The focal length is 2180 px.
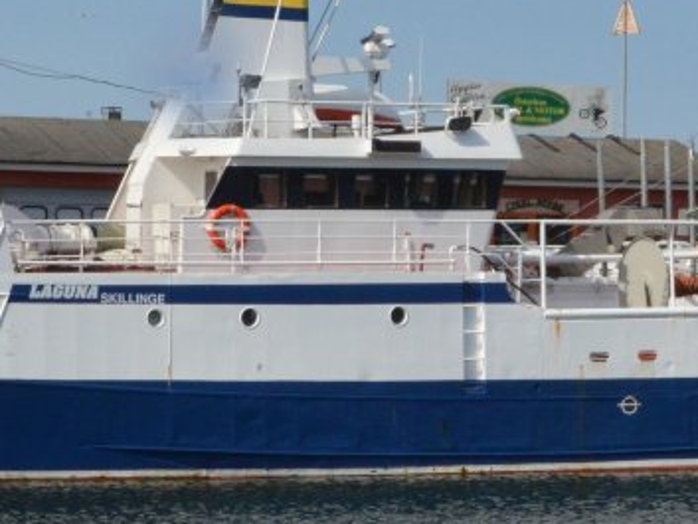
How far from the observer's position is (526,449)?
31.1 m

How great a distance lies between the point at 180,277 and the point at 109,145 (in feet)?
55.8

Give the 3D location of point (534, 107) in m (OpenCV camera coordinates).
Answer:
(4.43, -3.67, 51.72)

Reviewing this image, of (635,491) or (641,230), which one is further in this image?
(641,230)

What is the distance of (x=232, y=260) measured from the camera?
30.6m

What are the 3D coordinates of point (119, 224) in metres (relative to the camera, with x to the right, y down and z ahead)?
(-3.17, -0.52, 30.21)

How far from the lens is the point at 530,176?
49.1 meters

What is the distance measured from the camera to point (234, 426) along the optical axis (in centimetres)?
3034

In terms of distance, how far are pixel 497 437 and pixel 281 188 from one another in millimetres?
4713

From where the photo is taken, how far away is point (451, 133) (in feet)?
106

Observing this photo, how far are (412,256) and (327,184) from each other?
1.61 meters

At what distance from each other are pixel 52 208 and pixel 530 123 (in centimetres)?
1267

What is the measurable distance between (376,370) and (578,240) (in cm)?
507

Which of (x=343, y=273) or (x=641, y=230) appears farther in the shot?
(x=641, y=230)

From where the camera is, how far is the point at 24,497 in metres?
29.0

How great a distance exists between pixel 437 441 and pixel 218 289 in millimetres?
3811

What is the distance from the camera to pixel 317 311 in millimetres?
30400

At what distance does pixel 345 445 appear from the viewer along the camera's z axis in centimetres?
3066

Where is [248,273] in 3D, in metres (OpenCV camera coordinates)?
(-1.41, 0.16, 30.44)

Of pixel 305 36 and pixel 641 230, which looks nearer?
pixel 305 36

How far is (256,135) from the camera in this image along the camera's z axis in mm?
31970
